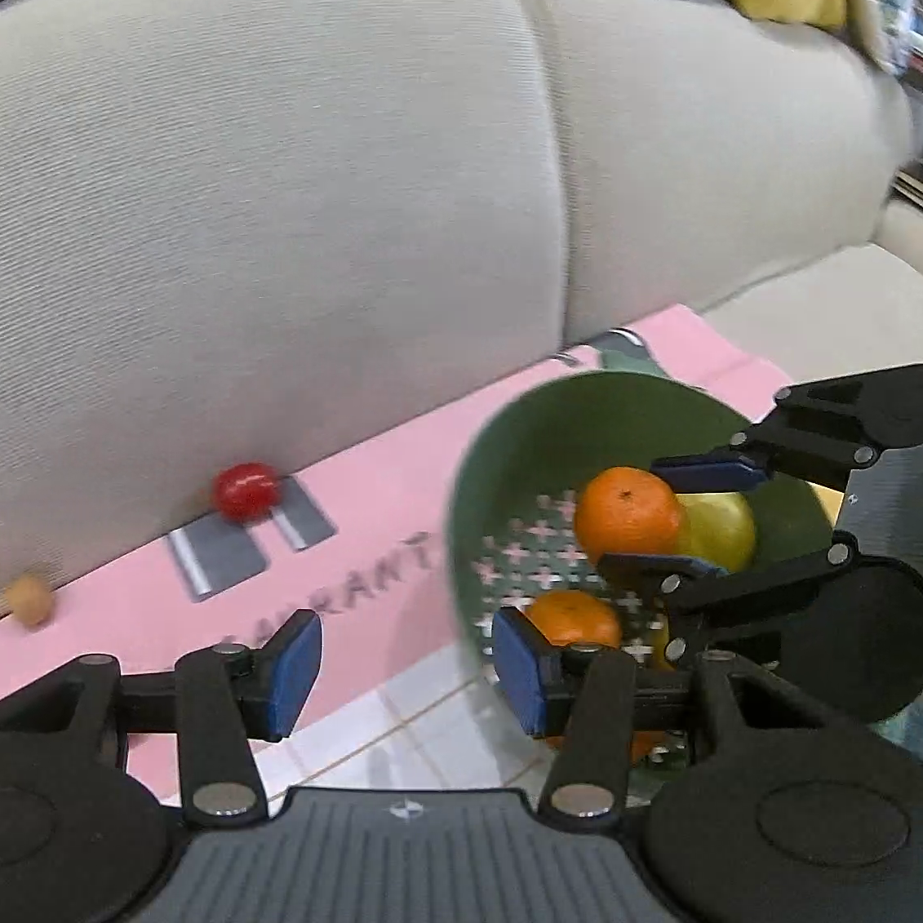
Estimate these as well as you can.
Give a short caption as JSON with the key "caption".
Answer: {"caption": "Robot grippers over a green bowl of fruit on a sofa"}
teleop here, will the red cherry tomato at (245, 491) fit between the pads at 9.1 cm open? (yes/no)
Answer: Yes.
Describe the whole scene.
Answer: A green bowl with a pattern of cross-shaped holes holds orange and yellow-green fruit, and a black gripper with blue pads reaches in from the right. A pink printed cloth lies along a pale sofa, with a shiny red round item and a small brown item to the left. Another black gripper with blue-padded fingers is open in the foreground.
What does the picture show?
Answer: A gripper holds an orange fruit in a green bowl on a pale sofa, while another gripper's open fingers fill the foreground.
